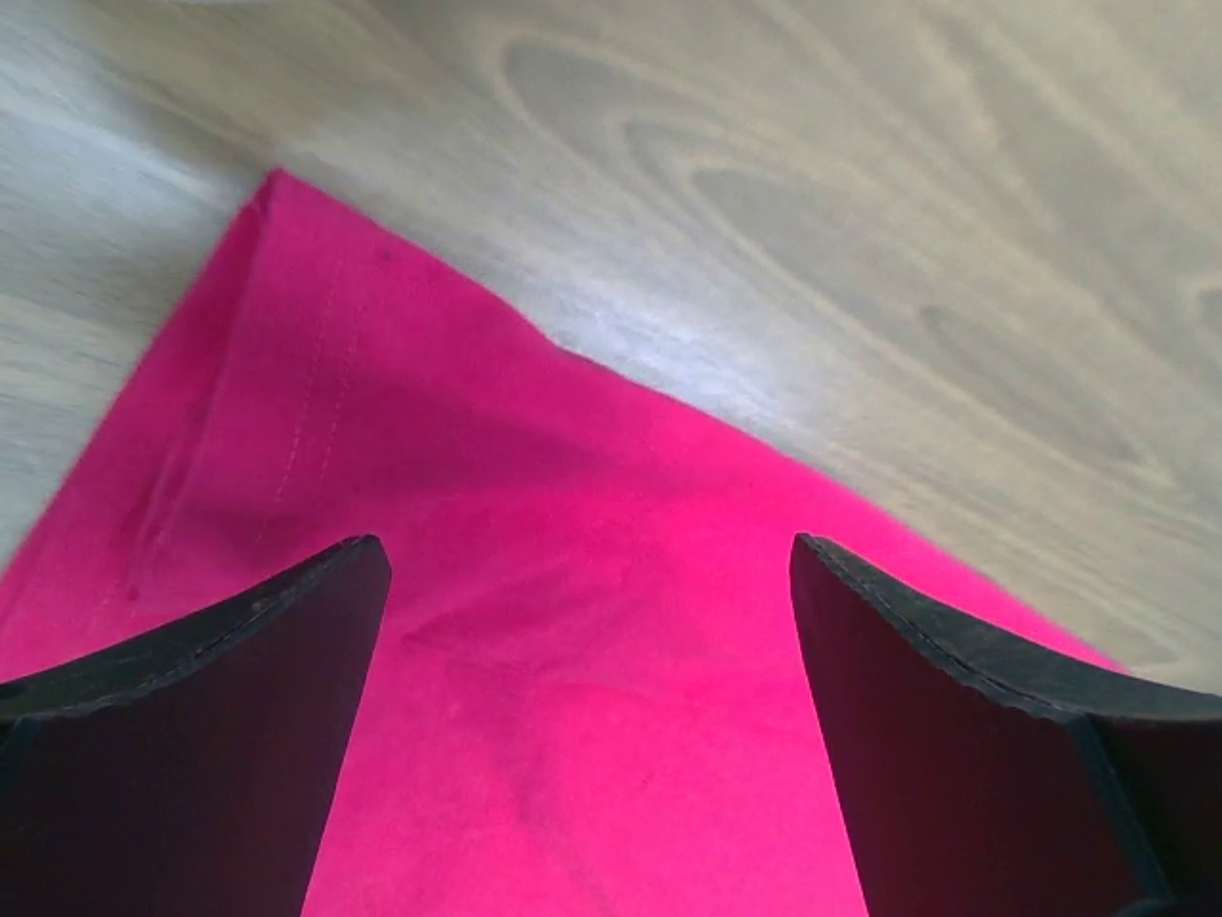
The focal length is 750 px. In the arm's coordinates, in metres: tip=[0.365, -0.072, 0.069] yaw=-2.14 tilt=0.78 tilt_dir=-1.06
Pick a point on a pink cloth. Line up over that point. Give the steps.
Pink cloth: pixel (587, 734)
Spot straight below the gripper: (505, 487)
Gap right in the picture ≈ 0.025 m
Gap up in the picture ≈ -0.083 m
Picture right, in the arm's axes = (cos(yaw), sin(yaw)) = (cos(-2.14), sin(-2.14)) = (-0.539, -0.842)
Picture up, in the arm's axes = (-sin(yaw), cos(yaw)) = (0.842, -0.539)
Move = gap right × picture right + gap up × picture up = 0.025 × (-0.539, -0.842) + (-0.083) × (0.842, -0.539) = (-0.083, 0.024) m
Goal = tip + move = (0.365, -0.072) + (-0.083, 0.024) = (0.282, -0.048) m
Length of the move = √((-0.083)² + 0.024²) = 0.086 m
Already lined up (within 0.02 m)? 0.086 ≥ 0.02, so no
